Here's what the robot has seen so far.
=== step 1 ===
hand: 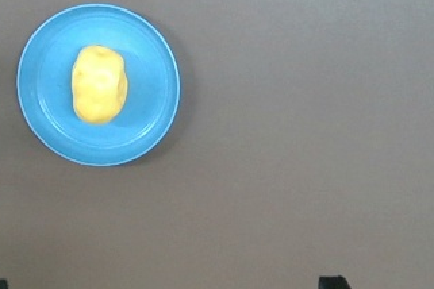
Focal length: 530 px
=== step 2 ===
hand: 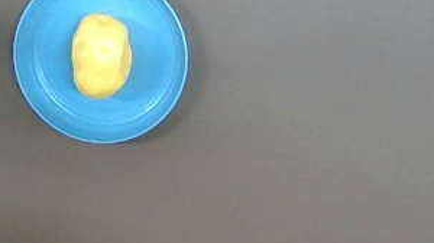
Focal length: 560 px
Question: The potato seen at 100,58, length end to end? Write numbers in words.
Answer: Nine centimetres

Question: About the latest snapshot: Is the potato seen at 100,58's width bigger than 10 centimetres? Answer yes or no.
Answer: No

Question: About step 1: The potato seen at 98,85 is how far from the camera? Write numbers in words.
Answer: Sixty-one centimetres

